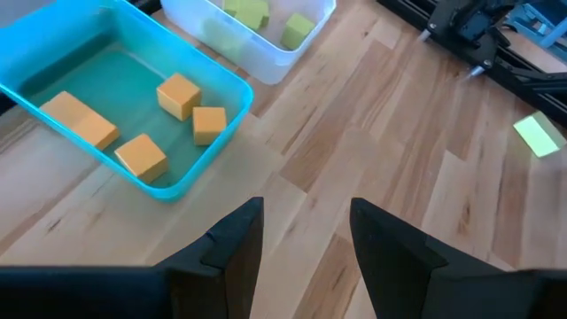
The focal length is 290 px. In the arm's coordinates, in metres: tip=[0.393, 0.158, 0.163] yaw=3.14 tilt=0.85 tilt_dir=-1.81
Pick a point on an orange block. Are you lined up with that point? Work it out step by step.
Orange block: at (66, 109)
Where the gripper would land, going straight down: (248, 267)
Offset right in the image ≈ -0.177 m
Offset up in the image ≈ 0.127 m
Image right, in the arm's axes = (cos(yaw), sin(yaw)) = (cos(3.14), sin(3.14)) = (-1.000, 0.002)
Image up, in the arm's axes = (-sin(yaw), cos(yaw)) = (-0.002, -1.000)
Move = offset right · image right + offset up · image up = -0.177 · (-1.000, 0.002) + 0.127 · (-0.002, -1.000) = (0.177, -0.127) m
Target = tip + move = (0.393, 0.158) + (0.177, -0.127) = (0.570, 0.031) m
Distance to move = √(0.177² + (-0.127)²) = 0.218 m
Lined up (within 0.02 m)? 0.218 ≥ 0.02, so no
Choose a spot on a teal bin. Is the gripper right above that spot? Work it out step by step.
Teal bin: at (91, 50)
Where the gripper would land, going straight down: (248, 267)
Offset right in the image ≈ -0.179 m
Offset up in the image ≈ 0.207 m
Image right, in the arm's axes = (cos(yaw), sin(yaw)) = (cos(3.14), sin(3.14)) = (-1.000, 0.002)
Image up, in the arm's axes = (-sin(yaw), cos(yaw)) = (-0.002, -1.000)
Move = offset right · image right + offset up · image up = -0.179 · (-1.000, 0.002) + 0.207 · (-0.002, -1.000) = (0.179, -0.207) m
Target = tip + move = (0.393, 0.158) + (0.179, -0.207) = (0.572, -0.049) m
Distance to move = √(0.179² + (-0.207)²) = 0.274 m
Lined up (within 0.02 m)? 0.274 ≥ 0.02, so no
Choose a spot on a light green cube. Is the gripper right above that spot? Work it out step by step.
Light green cube: at (299, 27)
Where the gripper would land, going straight down: (248, 267)
Offset right in the image ≈ 0.044 m
Offset up in the image ≈ 0.285 m
Image right, in the arm's axes = (cos(yaw), sin(yaw)) = (cos(3.14), sin(3.14)) = (-1.000, 0.002)
Image up, in the arm's axes = (-sin(yaw), cos(yaw)) = (-0.002, -1.000)
Move = offset right · image right + offset up · image up = 0.044 · (-1.000, 0.002) + 0.285 · (-0.002, -1.000) = (-0.045, -0.285) m
Target = tip + move = (0.393, 0.158) + (-0.045, -0.285) = (0.348, -0.127) m
Distance to move = √((-0.045)² + (-0.285)²) = 0.289 m
Lined up (within 0.02 m)? 0.289 ≥ 0.02, so no
